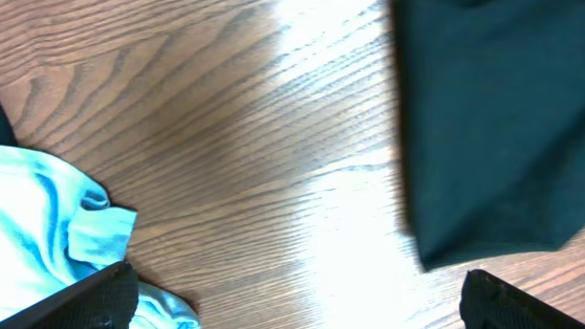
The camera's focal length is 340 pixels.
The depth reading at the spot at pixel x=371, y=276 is 29.2 cm.
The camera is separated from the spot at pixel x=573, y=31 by 23.0 cm.
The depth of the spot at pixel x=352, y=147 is 25.2 cm.
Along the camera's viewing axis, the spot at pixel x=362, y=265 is 28.8 cm out.
